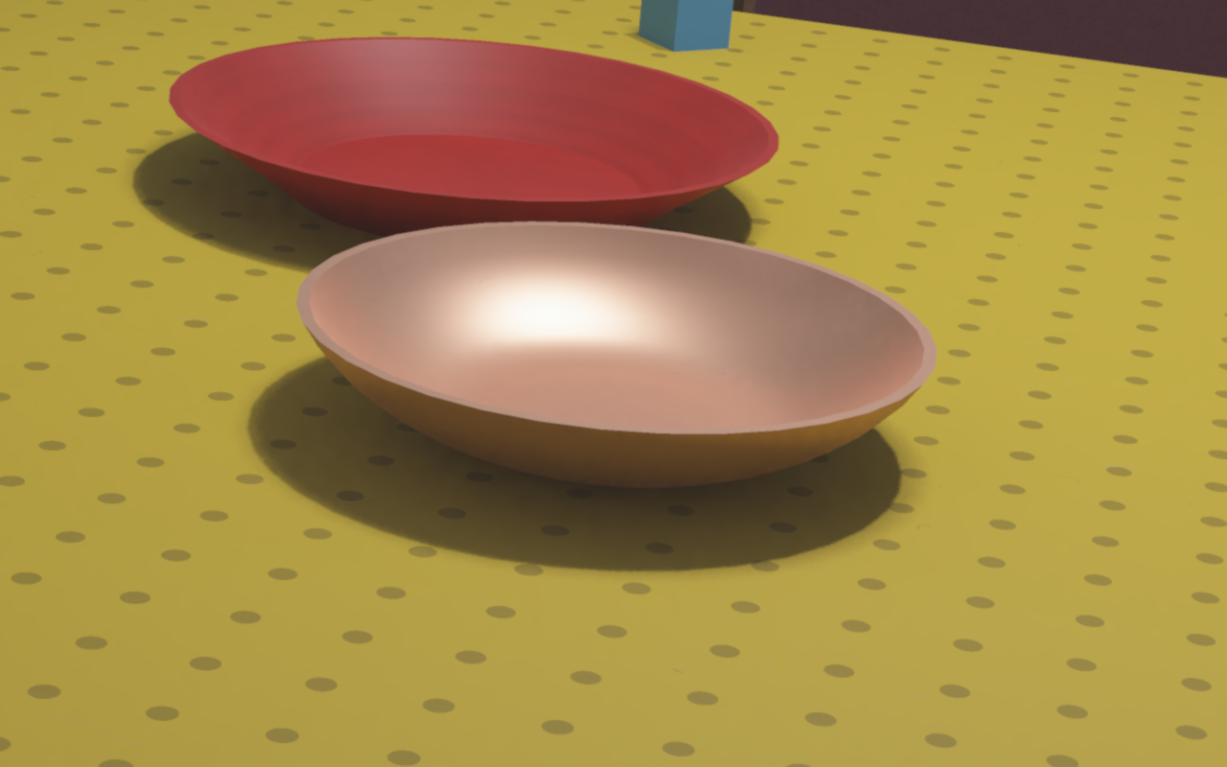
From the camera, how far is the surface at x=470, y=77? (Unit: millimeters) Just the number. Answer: 944
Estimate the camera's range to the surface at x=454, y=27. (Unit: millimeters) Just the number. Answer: 1076
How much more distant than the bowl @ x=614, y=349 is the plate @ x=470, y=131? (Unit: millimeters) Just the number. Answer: 179
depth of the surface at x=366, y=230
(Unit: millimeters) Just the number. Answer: 837
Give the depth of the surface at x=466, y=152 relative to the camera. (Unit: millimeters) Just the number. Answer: 909
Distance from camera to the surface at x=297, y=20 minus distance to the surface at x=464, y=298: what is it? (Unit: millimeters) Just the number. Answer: 317
